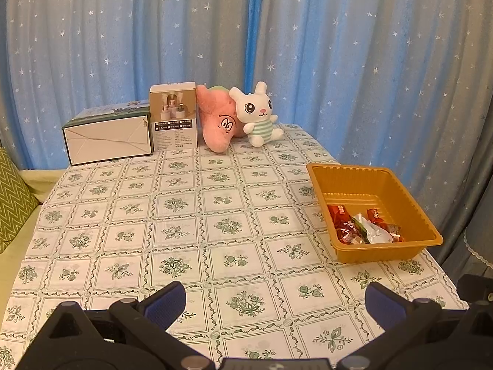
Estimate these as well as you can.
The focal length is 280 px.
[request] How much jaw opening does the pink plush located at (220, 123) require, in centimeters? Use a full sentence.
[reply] The real-world width of the pink plush located at (220, 123) is close to 11.0 cm.
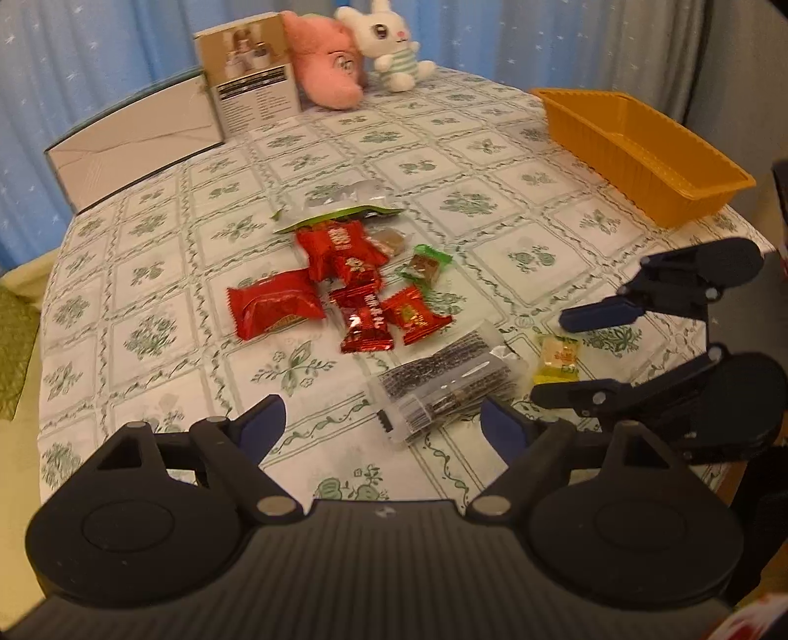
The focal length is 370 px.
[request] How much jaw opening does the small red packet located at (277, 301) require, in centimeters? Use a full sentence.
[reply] The real-world width of the small red packet located at (277, 301) is close to 3.4 cm.
